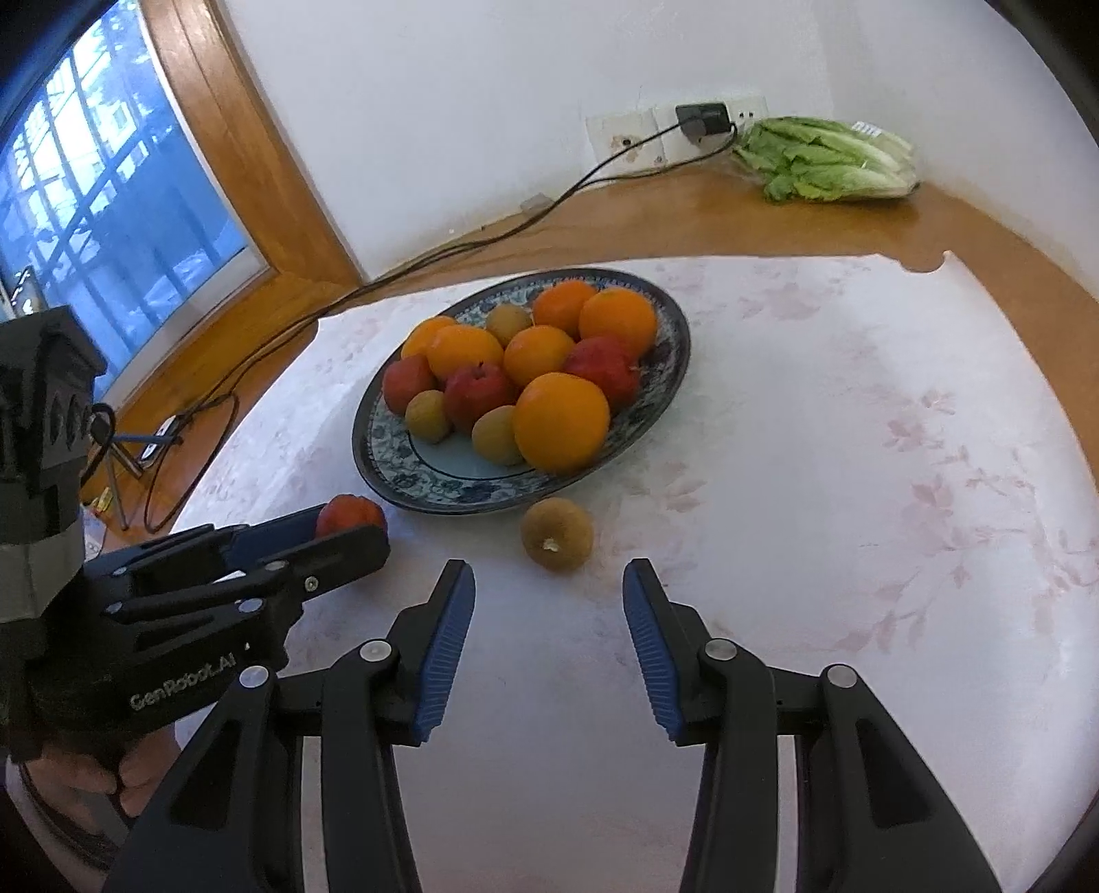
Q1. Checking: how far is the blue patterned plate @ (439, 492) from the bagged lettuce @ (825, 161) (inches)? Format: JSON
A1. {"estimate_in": 17.3}

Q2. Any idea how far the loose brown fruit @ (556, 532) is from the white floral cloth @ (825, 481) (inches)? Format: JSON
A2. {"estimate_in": 3.9}

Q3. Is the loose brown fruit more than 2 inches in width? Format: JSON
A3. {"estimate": false}

